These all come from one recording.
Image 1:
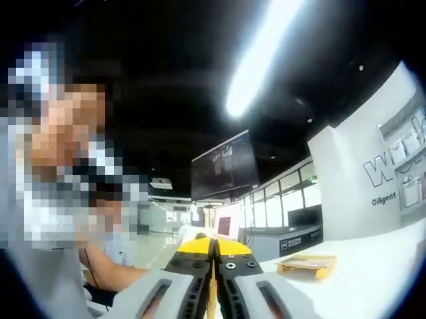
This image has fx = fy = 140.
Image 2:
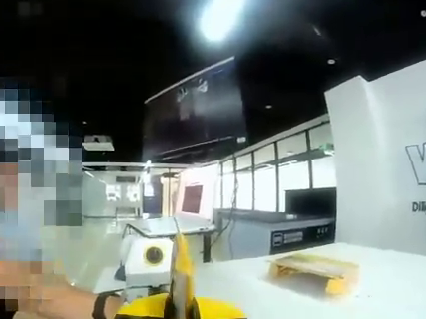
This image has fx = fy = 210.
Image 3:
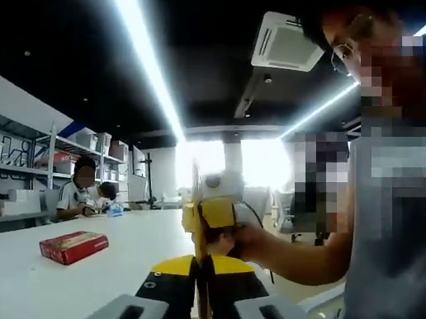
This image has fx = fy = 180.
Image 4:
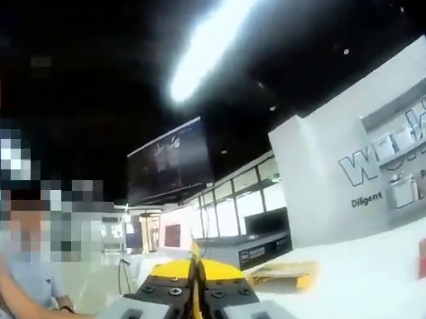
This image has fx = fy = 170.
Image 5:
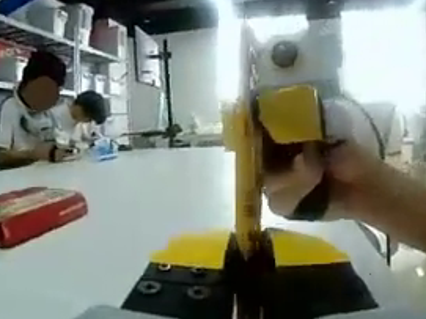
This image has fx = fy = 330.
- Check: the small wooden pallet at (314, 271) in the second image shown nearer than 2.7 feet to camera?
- Yep
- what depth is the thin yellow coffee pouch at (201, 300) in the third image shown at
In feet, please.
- The camera depth at the thin yellow coffee pouch at (201, 300) in the third image shown is 0.3 feet.
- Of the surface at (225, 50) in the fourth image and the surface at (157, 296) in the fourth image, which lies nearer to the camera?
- Of the surface at (225, 50) in the fourth image and the surface at (157, 296) in the fourth image, the one in front from the camera's view is the surface at (157, 296) in the fourth image.
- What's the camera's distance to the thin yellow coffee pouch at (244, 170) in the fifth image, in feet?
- The distance between the lens and the thin yellow coffee pouch at (244, 170) in the fifth image is 0.4 feet.
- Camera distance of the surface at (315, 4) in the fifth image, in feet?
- The depth of the surface at (315, 4) in the fifth image is 14.6 feet.
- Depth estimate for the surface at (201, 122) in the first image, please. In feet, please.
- Looking through the camera, the surface at (201, 122) in the first image is about 8.1 feet away.
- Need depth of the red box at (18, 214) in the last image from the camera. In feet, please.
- The distance from the camera to the red box at (18, 214) in the last image is 1.6 feet.
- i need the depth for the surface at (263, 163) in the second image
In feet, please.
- Along the camera's viewing axis, the surface at (263, 163) in the second image is 17.1 feet out.
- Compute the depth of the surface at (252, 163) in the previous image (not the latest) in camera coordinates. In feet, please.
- Looking through the camera, the surface at (252, 163) in the previous image (not the latest) is about 14.3 feet away.
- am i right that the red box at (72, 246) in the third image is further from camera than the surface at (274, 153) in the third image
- Nope
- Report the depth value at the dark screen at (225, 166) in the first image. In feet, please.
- The distance between the camera and the dark screen at (225, 166) in the first image comes out to 2.9 feet.
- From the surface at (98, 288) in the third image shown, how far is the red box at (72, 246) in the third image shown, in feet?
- The surface at (98, 288) in the third image shown and the red box at (72, 246) in the third image shown are 0.7 feet apart.
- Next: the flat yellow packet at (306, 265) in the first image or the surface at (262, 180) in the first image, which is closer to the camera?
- Measured from the camera, the closer of the flat yellow packet at (306, 265) in the first image and the surface at (262, 180) in the first image is the flat yellow packet at (306, 265) in the first image.
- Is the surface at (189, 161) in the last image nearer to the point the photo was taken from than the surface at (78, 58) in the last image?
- Yep
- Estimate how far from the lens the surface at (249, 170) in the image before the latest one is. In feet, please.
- The camera sees the surface at (249, 170) in the image before the latest one at a depth of 14.9 feet.
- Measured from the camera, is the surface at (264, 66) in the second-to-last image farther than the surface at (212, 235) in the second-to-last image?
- Nope
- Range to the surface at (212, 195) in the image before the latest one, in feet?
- The depth of the surface at (212, 195) in the image before the latest one is 18.7 feet.
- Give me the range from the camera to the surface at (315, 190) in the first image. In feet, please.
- Along the camera's viewing axis, the surface at (315, 190) in the first image is 9.8 feet out.
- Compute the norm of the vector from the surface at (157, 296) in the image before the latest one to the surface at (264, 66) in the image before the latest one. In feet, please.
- The estimated distance from the surface at (264, 66) in the image before the latest one to the surface at (157, 296) in the image before the latest one is 8.2 feet.
